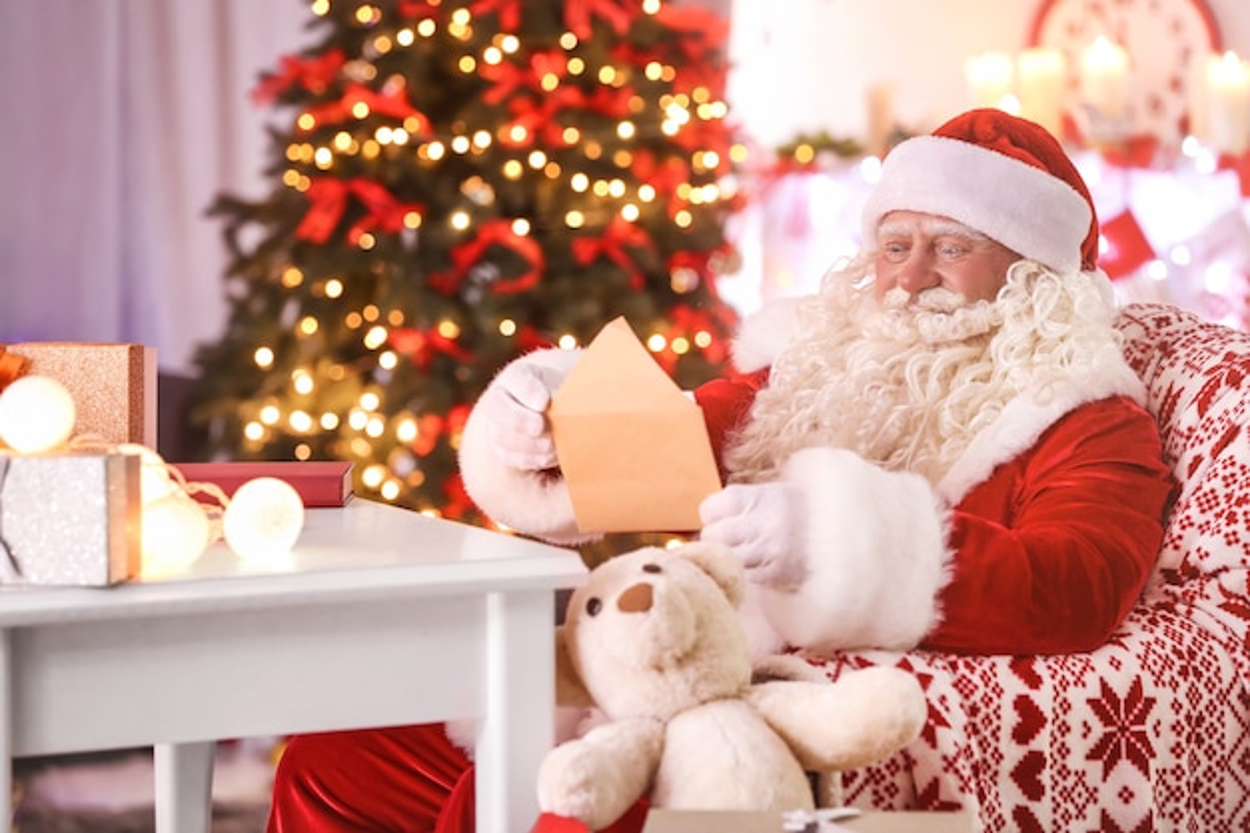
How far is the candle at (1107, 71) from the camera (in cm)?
810.4
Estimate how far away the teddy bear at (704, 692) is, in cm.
263.5
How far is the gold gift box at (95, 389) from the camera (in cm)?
307.6
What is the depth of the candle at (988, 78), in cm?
797.8
